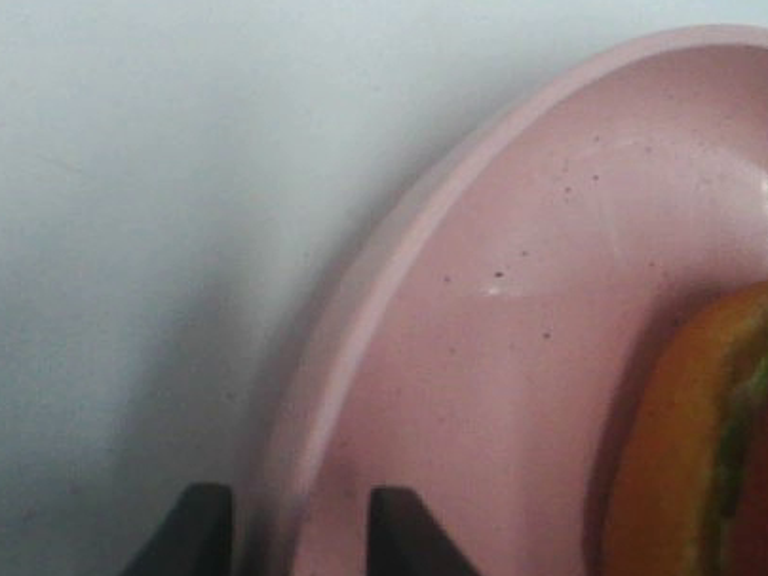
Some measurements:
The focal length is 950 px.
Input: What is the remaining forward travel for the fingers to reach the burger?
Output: About 1.6 cm
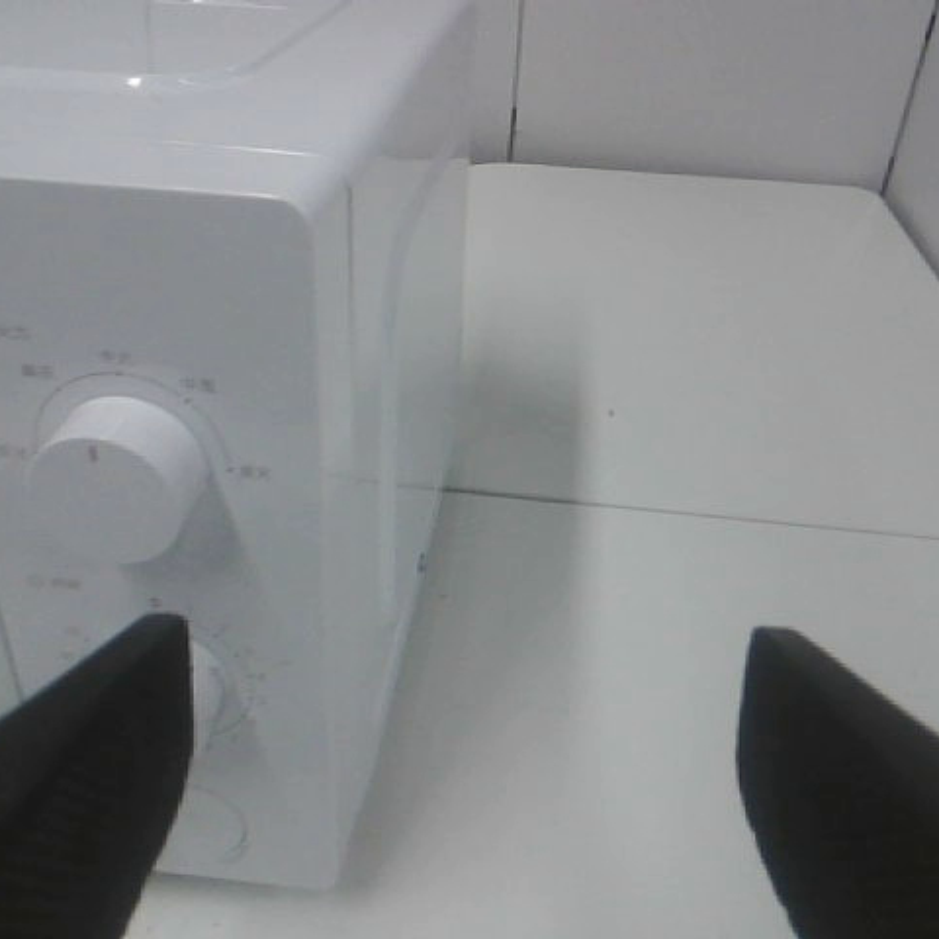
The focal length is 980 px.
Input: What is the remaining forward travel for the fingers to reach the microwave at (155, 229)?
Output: About 11.2 cm
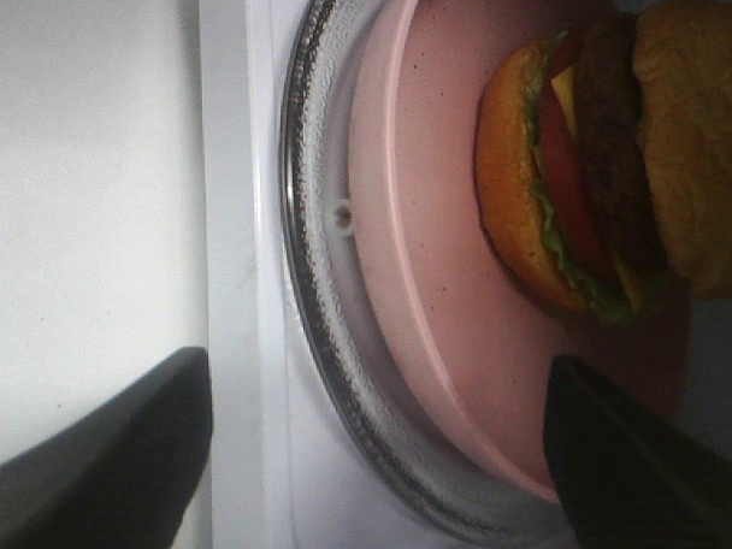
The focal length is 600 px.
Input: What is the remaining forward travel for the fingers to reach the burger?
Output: About 7.8 cm
